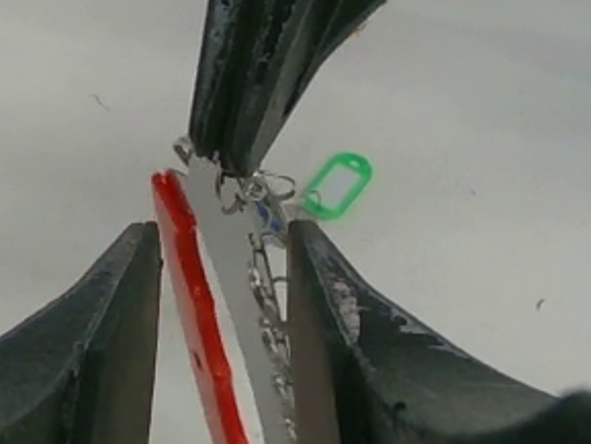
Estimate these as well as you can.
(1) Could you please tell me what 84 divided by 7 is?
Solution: It is 12.
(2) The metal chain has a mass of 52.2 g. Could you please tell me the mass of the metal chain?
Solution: The metal chain has a mass of 52.2 g.
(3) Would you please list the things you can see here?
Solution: Dark gripper fingers, red strip, grey strip, metal chain, metal rings, green-framed tag
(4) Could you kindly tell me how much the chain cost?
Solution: I'm sorry, but the photo can't tell me what the chain cost.
(5) From this vantage point, how far off is the spot at pixel column 534, row 332? Round it. Spell it out.
Solution: thirty-six centimetres
(6) From this vantage point, how far off is the point near column 338, row 185? Round it. Spell it out.
Solution: forty centimetres
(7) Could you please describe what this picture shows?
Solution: Dark gripper fingers are seen close up around a red strip, a grey strip and a metal chain with rings, with a green-framed tag lying nearby on a pale surface.
(8) How much farther into the scene does the spot at pixel column 473, row 346 lie than the spot at pixel column 346, row 289? Round it. Spell it out.
Solution: twenty-four centimetres
(9) How long would a straight line from the spot at pixel column 448, row 39 to the spot at pixel column 354, row 191 be? Round it. Spell it out.
Solution: fifteen centimetres
